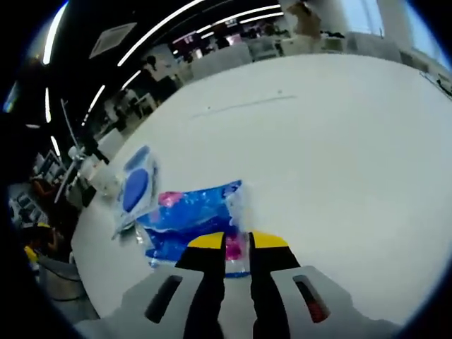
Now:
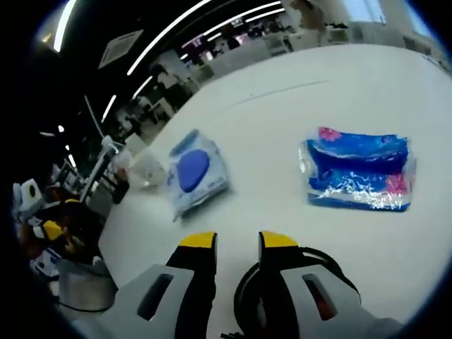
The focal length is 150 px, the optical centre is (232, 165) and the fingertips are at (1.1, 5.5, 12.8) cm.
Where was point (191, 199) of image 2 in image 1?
[124, 223]
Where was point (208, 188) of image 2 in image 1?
[135, 216]
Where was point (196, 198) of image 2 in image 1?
[127, 222]
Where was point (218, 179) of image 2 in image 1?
[144, 208]
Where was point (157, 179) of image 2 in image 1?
[112, 192]
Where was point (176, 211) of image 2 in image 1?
[115, 230]
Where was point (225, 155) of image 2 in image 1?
[163, 175]
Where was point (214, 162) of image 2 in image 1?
[149, 187]
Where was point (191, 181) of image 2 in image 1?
[130, 202]
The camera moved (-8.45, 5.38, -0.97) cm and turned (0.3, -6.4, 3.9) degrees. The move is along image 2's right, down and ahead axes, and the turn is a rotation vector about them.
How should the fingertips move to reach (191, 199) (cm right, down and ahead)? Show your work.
In image 1: (124, 223)
Lens distortion: too large to triangulate
Depth by eye ≈ 21.8 cm
Right of the camera ≈ -6.2 cm
Down from the camera ≈ 5.2 cm
Offset = (right, down, depth) − fingertips = (-6.2, 5.2, 21.8) − (1.1, 5.5, 12.8) = (-7.3, -0.3, 9.0) cm
Between the fingers? no
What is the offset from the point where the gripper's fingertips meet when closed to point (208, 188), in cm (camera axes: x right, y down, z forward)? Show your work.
In image 1: (135, 216)
Lens distortion: too large to triangulate
Depth by eye ≈ 21.2 cm
Right of the camera = (x − centre x) × depth / focal length = (208 − 232) × 21.2 / 150 = -3.4 cm
Down from the camera = (y − centre y) × depth / focal length = (188 − 165) × 21.2 / 150 = 3.3 cm
Offset = (right, down, depth) − fingertips = (-3.4, 3.3, 21.2) − (1.1, 5.5, 12.8) = (-4.5, -2.2, 8.4) cm
Between the fingers? no
